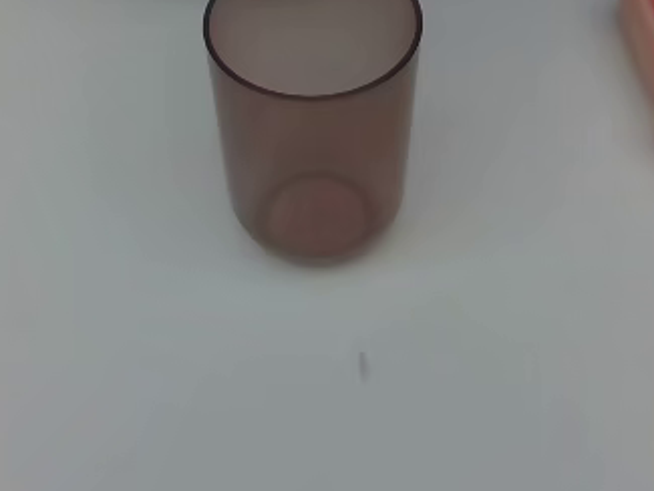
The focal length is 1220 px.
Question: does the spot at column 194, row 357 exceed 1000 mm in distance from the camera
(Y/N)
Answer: N.

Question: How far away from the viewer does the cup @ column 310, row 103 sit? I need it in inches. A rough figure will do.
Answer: 14 in.

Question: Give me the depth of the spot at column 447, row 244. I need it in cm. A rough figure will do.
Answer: 44 cm.

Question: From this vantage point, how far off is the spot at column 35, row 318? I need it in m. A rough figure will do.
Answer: 0.42 m.

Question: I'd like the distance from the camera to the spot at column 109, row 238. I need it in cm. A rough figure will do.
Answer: 44 cm.

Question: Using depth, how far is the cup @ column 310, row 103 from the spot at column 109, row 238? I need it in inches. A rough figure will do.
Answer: 5 in.

